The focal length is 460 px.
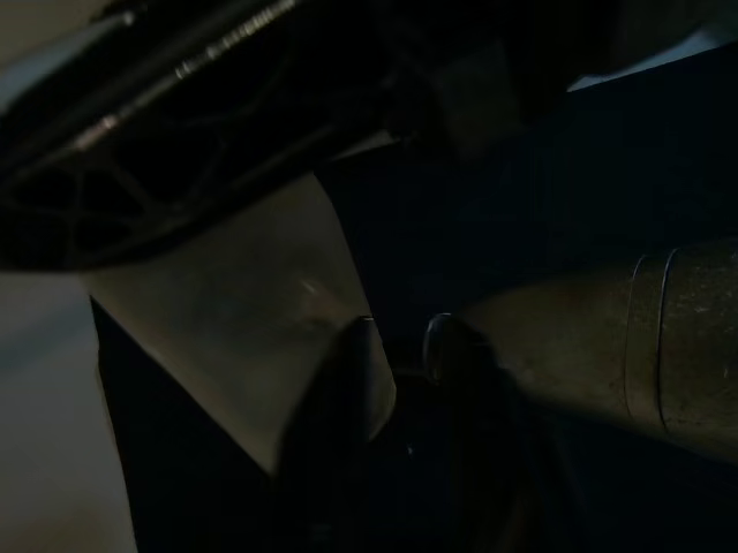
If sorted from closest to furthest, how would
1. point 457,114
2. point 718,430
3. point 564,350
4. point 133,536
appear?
point 457,114
point 718,430
point 564,350
point 133,536

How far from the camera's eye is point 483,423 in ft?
0.254

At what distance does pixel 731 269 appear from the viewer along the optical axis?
169 millimetres

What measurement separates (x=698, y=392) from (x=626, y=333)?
0.036 metres

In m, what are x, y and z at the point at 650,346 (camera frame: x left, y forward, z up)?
(-0.117, 0.187, -0.029)

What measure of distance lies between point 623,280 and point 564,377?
0.057m

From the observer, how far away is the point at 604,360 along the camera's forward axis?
208 millimetres

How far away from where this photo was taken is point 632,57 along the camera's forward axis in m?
0.078

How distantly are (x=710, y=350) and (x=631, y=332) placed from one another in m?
0.033

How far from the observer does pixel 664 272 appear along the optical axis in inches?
7.45

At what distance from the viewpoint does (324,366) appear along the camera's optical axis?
0.293ft

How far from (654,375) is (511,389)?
0.139 meters

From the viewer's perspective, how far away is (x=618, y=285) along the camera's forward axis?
20.7cm

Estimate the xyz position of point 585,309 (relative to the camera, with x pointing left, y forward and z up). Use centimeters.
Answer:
(-10.4, 22.0, -1.5)

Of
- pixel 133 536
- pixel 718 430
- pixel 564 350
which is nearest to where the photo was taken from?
pixel 718 430

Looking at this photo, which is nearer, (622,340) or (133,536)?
(622,340)

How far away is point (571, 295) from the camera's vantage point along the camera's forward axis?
232mm

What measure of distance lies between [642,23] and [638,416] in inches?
7.07

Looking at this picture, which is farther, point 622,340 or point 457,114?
point 622,340

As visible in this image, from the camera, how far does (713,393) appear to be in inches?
6.54

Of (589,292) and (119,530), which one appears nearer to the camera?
(589,292)

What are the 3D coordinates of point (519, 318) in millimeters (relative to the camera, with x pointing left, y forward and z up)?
(-86, 262, -24)

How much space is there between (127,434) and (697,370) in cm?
74.9
